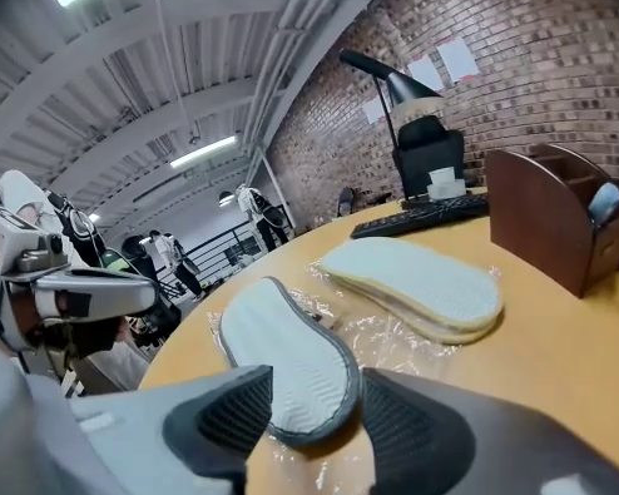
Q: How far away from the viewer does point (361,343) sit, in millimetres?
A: 158
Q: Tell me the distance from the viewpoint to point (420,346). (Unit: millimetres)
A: 127
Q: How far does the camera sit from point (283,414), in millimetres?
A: 104
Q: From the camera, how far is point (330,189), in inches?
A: 120.2
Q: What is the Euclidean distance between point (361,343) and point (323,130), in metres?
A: 2.897
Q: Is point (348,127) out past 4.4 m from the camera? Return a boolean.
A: false
